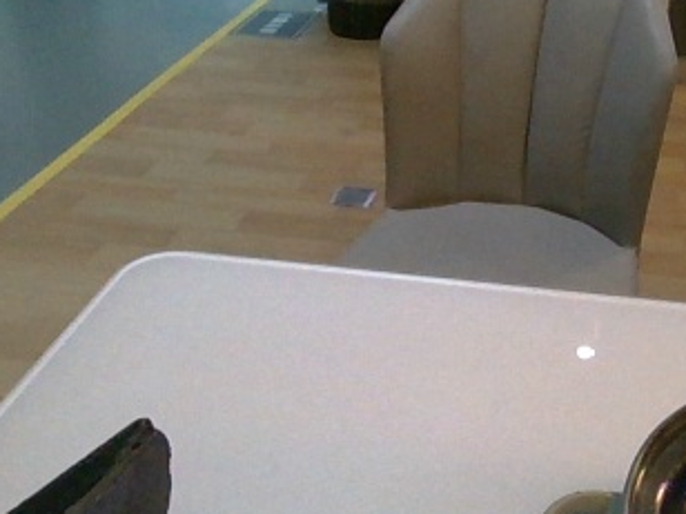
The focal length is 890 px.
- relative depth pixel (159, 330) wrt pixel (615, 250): -67 cm
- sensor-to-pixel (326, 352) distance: 72 cm
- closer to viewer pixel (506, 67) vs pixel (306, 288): pixel (306, 288)
